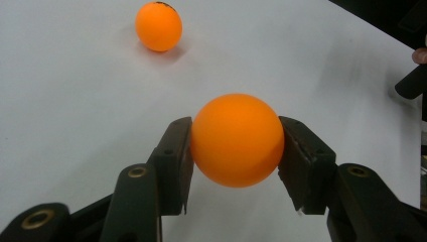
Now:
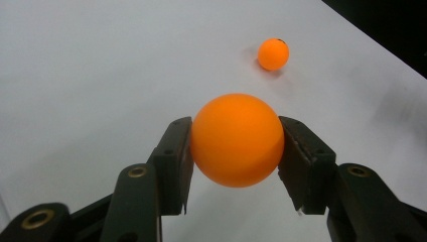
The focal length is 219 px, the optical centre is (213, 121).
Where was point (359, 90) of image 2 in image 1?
[296, 53]
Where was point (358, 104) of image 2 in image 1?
[296, 72]
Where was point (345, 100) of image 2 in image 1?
[280, 70]
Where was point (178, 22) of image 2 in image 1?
[3, 3]
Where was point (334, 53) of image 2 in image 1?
[261, 13]
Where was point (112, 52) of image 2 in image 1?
out of view
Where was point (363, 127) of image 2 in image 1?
[306, 102]
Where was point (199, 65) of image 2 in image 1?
[41, 65]
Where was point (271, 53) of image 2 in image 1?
[152, 26]
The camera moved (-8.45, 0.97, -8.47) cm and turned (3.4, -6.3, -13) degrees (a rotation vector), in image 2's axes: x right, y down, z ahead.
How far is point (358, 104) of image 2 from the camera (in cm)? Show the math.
In image 1: (296, 72)
Lens distortion: small
Without the rotation = (296, 72) rotated by (-3.4, 6.3, 13) degrees = (332, 107)
Shift in x = 332 - 358 = -26 px
Pixels from centre = 332 - 213 = 119 px
Depth = (focal length * move right - pixels from centre * move ahead) / shift = (219 * (-8.45) - 119 * (-8.47)) / (-26) = (-1850.55 - (-1007.93)) / (-26) = -842.62 / (-26) = 32.4 cm
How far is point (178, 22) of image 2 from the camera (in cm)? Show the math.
In image 1: (3, 3)
Lens distortion: small
Without the rotation = (3, 3) rotated by (-3.4, 6.3, 13) degrees = (76, -8)
Shift in x = 76 - 178 = -102 px
Pixels from centre = 76 - 213 = -137 px
Depth = (focal length * move right - pixels from centre * move ahead) / shift = (219 * (-8.45) - (-137) * (-8.47)) / (-102) = (-1850.55 - 1160.39) / (-102) = -3010.94 / (-102) = 29.5 cm
